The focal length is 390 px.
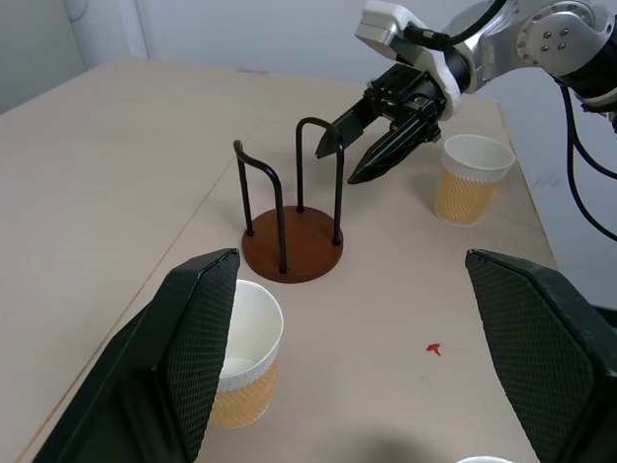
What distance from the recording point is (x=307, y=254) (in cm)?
38.9

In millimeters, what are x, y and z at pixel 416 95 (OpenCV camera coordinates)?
(87, -109, 309)

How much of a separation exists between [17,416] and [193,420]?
0.972 feet

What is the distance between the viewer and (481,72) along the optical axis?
33.5 cm

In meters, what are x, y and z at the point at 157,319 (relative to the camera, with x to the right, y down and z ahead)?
(-0.026, 0.015, 0.066)

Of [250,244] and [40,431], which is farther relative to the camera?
[250,244]

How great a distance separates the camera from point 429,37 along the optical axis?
0.278m

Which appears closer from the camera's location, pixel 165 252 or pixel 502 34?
pixel 502 34

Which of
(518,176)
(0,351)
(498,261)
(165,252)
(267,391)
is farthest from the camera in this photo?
(518,176)

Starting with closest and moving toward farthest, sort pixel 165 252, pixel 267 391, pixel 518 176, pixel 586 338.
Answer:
pixel 586 338
pixel 267 391
pixel 165 252
pixel 518 176

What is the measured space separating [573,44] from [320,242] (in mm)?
275

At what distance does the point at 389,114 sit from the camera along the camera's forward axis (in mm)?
338

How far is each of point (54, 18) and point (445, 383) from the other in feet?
3.343

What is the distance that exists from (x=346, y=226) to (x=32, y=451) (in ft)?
1.062

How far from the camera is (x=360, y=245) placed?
408mm

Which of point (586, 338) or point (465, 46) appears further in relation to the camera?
point (465, 46)

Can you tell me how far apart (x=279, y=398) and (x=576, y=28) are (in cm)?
36.5

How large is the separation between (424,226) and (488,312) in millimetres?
352

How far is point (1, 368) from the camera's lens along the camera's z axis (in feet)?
0.994

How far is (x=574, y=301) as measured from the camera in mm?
68

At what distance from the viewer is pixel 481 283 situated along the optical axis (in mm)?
97

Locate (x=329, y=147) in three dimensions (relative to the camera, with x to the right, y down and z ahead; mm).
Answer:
(19, -76, 355)

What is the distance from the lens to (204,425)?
3.02 inches
